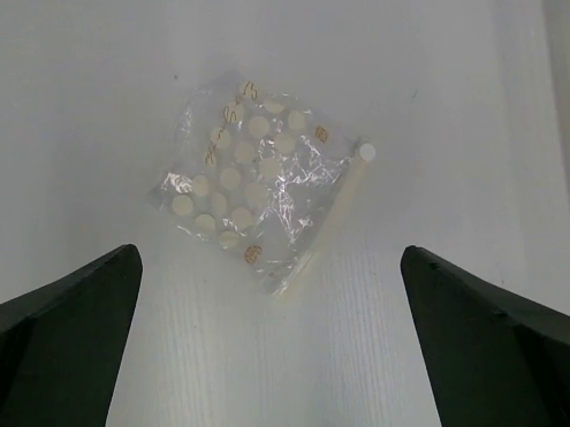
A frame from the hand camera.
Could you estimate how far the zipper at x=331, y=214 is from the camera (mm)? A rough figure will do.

It's roughly 401 mm from the lens.

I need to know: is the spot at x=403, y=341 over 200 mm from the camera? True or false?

True.

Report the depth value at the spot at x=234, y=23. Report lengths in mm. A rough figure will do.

That's 413 mm.

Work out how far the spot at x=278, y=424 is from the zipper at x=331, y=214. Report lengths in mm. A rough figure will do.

Approximately 185 mm.

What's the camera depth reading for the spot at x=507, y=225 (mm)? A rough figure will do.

405 mm.

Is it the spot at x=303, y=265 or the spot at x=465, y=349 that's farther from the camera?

Farther: the spot at x=303, y=265

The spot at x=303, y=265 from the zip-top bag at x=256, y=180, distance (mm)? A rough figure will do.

Somewhere around 86 mm.

